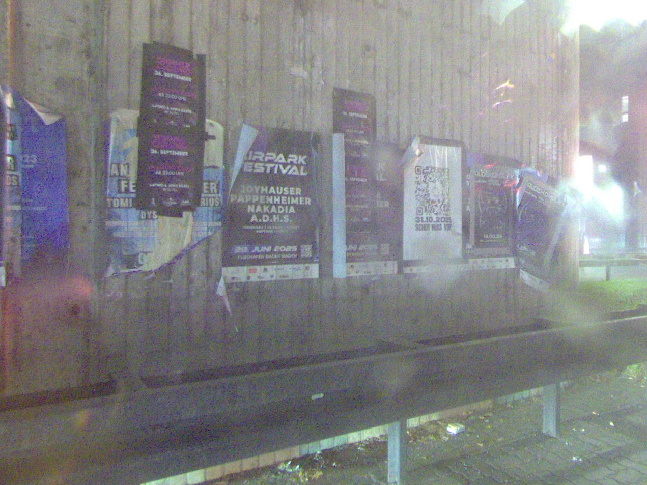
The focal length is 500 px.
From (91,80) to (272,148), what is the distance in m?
0.96

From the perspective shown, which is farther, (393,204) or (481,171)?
(481,171)

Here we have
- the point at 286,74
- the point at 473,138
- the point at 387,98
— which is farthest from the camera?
the point at 473,138

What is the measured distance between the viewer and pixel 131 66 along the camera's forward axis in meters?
2.42

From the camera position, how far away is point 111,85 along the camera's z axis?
7.82 feet

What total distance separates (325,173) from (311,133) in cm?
24

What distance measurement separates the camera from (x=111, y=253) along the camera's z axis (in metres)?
2.40

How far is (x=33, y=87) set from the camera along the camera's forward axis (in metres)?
2.26

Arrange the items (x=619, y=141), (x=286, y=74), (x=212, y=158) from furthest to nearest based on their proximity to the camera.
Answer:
(x=619, y=141), (x=286, y=74), (x=212, y=158)

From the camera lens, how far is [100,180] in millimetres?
2405

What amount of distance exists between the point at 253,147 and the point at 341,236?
749mm

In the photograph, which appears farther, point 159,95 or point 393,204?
point 393,204

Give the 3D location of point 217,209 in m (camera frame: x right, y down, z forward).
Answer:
(-0.56, -0.17, 2.64)

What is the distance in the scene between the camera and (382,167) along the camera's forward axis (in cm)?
326

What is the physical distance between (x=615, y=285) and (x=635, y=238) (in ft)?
123

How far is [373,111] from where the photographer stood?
3.21 meters

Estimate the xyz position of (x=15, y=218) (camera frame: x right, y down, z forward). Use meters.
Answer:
(-1.37, -0.11, 2.25)

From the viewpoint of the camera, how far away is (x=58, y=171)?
2.33 meters

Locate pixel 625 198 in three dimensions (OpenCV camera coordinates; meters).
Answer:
(25.98, -3.67, 42.54)

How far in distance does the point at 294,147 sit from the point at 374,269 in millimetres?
932

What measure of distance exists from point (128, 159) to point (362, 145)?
1.43 metres

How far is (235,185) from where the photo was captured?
108 inches

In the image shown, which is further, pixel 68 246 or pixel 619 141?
pixel 619 141
